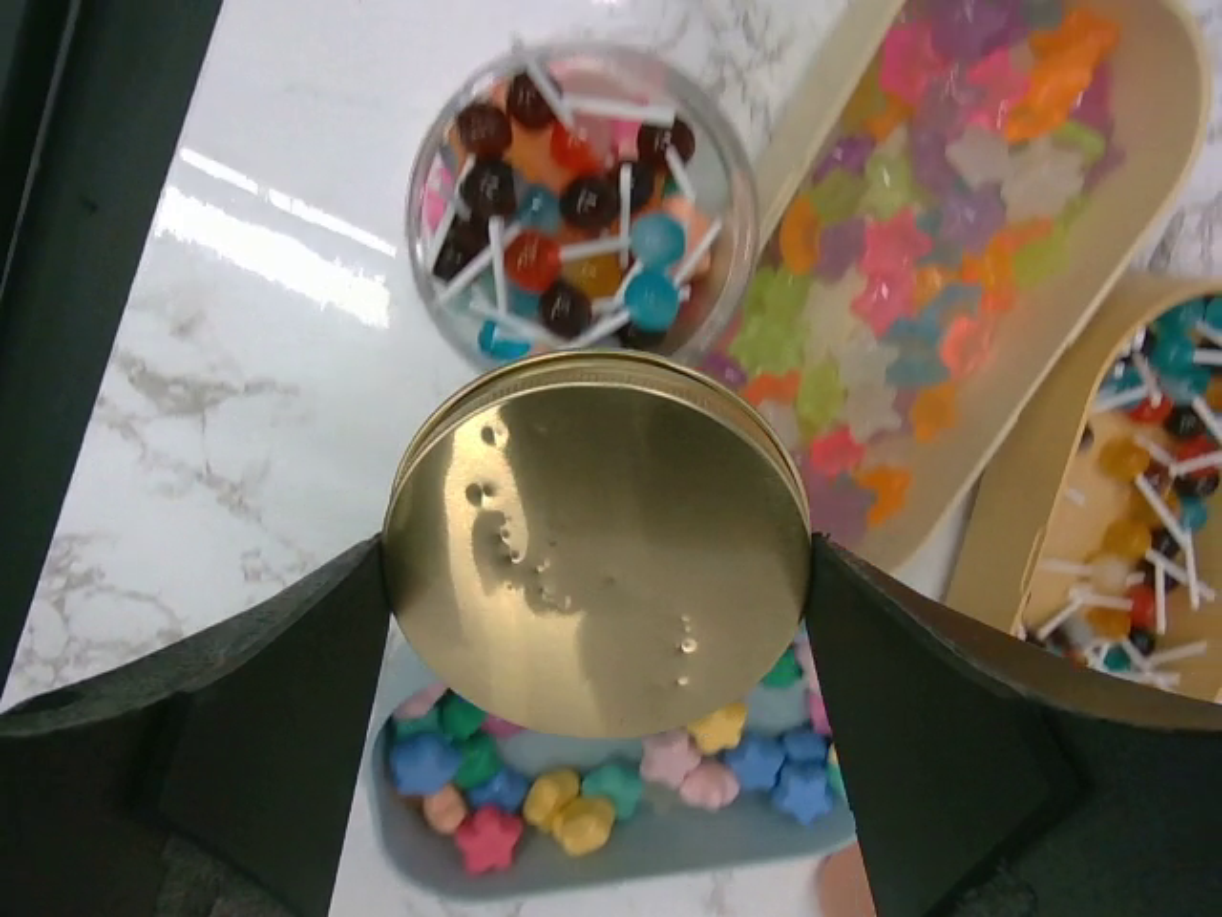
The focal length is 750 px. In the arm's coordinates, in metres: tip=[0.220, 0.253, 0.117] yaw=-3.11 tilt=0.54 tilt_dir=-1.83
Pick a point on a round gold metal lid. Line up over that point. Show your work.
Round gold metal lid: at (594, 480)
Going straight down, the gripper lands at: (598, 564)
Offset right in the image ≈ -0.002 m
Offset up in the image ≈ 0.022 m
Image right, in the arm's axes = (cos(yaw), sin(yaw)) = (cos(-3.11), sin(-3.11)) = (-1.000, -0.032)
Image up, in the arm's axes = (-sin(yaw), cos(yaw)) = (0.032, -1.000)
Move = offset right · image right + offset up · image up = -0.002 · (-1.000, -0.032) + 0.022 · (0.032, -1.000) = (0.003, -0.022) m
Target = tip + move = (0.220, 0.253) + (0.003, -0.022) = (0.223, 0.231) m
Distance to move = √(0.003² + (-0.022)²) = 0.022 m
Lined up before the move (within 0.02 m)? 0.022 ≥ 0.02, so no
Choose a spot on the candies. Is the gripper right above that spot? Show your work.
Candies: at (575, 191)
Going straight down, the gripper lands at: (598, 564)
Offset right in the image ≈ 0.005 m (as if seen from straight overhead; perspective puts the point's pixel left of the landing spot)
Offset up in the image ≈ 0.070 m
Image right, in the arm's axes = (cos(yaw), sin(yaw)) = (cos(-3.11), sin(-3.11)) = (-1.000, -0.032)
Image up, in the arm's axes = (-sin(yaw), cos(yaw)) = (0.032, -1.000)
Move = offset right · image right + offset up · image up = 0.005 · (-1.000, -0.032) + 0.070 · (0.032, -1.000) = (-0.003, -0.070) m
Target = tip + move = (0.220, 0.253) + (-0.003, -0.070) = (0.217, 0.183) m
Distance to move = √((-0.003)² + (-0.070)²) = 0.070 m
Lined up (within 0.02 m)? 0.070 ≥ 0.02, so no
